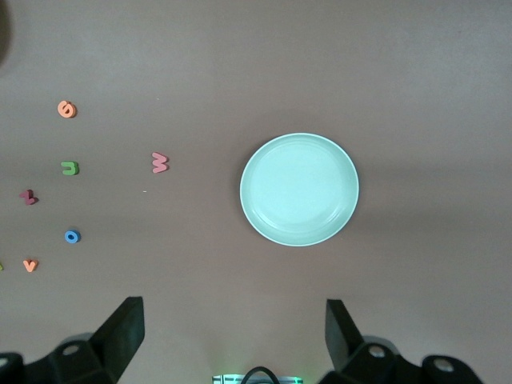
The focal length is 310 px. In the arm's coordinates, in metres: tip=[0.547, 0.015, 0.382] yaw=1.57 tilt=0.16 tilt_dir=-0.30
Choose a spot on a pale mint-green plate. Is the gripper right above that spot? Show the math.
Pale mint-green plate: at (299, 184)
Spot straight below the gripper: (259, 170)
Error right in the picture ≈ 0.069 m
Error up in the picture ≈ -0.025 m
Picture right, in the arm's axes = (cos(yaw), sin(yaw)) = (cos(1.57), sin(1.57)) = (0.001, 1.000)
Picture up, in the arm's axes = (-sin(yaw), cos(yaw)) = (-1.000, 0.001)
Move = error right * picture right + error up * picture up = 0.069 * (0.001, 1.000) + (-0.025) * (-1.000, 0.001) = (0.025, 0.069) m
Target = tip + move = (0.547, 0.015) + (0.025, 0.069) = (0.572, 0.084) m
Length of the move = sqrt(0.025^2 + 0.069^2) = 0.073 m
Lined up (within 0.02 m)? 0.073 >= 0.02, so no
